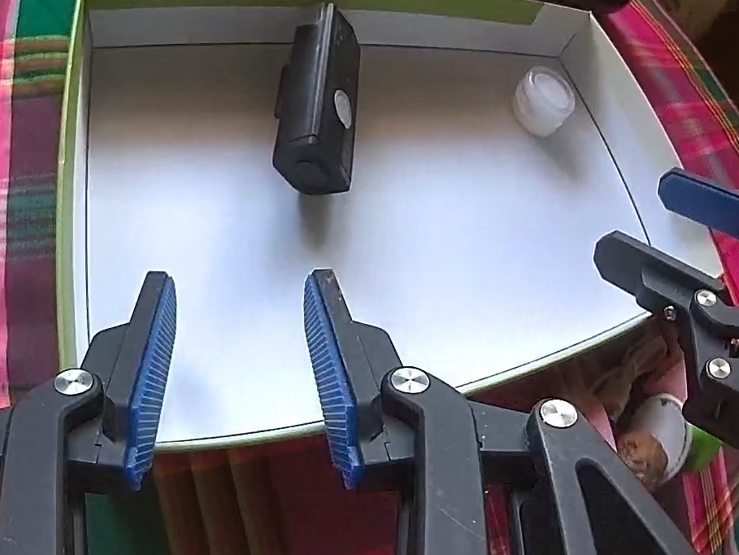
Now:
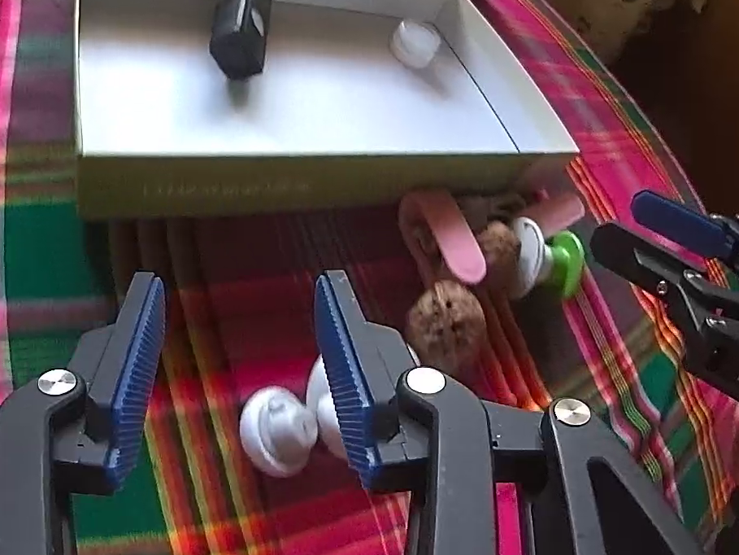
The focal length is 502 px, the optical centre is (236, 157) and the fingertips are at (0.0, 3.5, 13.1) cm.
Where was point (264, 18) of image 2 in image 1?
[350, 94]
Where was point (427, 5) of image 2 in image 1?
[552, 37]
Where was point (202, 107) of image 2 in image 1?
[265, 249]
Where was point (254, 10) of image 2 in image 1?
[337, 88]
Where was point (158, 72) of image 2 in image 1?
[200, 192]
